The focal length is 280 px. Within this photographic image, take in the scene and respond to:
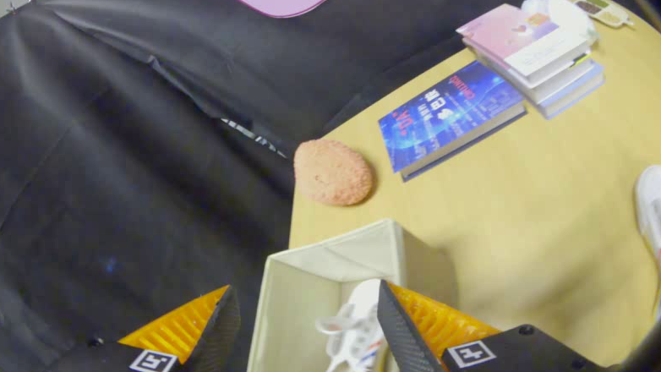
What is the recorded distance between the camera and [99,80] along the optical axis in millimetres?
519

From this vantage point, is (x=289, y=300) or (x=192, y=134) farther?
(x=192, y=134)

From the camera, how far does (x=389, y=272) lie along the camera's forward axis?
1.239 ft

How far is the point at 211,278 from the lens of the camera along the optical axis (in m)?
0.635

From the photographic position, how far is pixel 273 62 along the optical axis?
69.2 cm

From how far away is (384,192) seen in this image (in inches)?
20.22

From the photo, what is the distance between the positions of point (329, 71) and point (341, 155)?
362 millimetres

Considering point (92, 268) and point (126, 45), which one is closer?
point (92, 268)

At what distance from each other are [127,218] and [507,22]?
962 mm

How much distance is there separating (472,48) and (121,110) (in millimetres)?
884

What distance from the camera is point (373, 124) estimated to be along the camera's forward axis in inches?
25.85

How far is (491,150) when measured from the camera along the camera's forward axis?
396mm

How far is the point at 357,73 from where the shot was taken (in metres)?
0.732

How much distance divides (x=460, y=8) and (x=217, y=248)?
98.6 cm

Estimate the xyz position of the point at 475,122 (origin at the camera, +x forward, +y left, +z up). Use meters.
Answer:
(0.405, -0.242, 0.119)

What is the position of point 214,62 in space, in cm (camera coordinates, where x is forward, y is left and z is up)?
(66.8, 32.4, 40.7)

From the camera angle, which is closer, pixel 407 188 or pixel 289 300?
pixel 289 300

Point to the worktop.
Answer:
[547,224]

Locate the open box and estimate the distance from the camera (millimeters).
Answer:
(302,292), 361 millimeters
